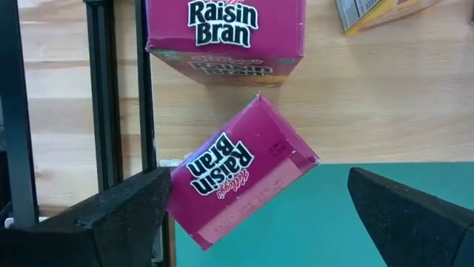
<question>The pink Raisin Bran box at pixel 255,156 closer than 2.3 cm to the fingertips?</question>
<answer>Yes</answer>
